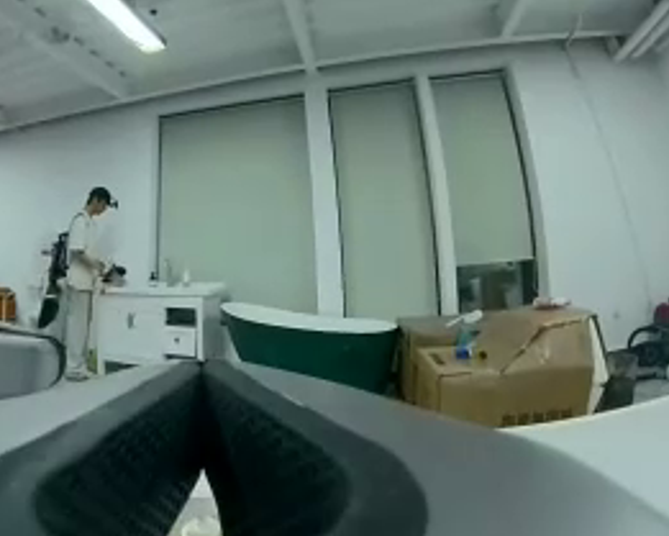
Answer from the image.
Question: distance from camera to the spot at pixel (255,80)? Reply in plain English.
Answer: About 350 centimetres.

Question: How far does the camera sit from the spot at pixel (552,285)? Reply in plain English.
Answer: Its depth is about 337 centimetres.

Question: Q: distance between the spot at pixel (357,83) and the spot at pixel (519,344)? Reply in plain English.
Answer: I get 262 centimetres.

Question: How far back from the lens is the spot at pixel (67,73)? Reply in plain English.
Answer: Roughly 291 centimetres.

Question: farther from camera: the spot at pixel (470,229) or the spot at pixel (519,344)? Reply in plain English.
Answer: The spot at pixel (470,229) lies farther out.

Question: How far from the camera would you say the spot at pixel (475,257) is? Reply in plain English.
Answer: Somewhere near 357 centimetres.

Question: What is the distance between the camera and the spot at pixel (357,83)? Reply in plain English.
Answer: I'd say 346 centimetres.

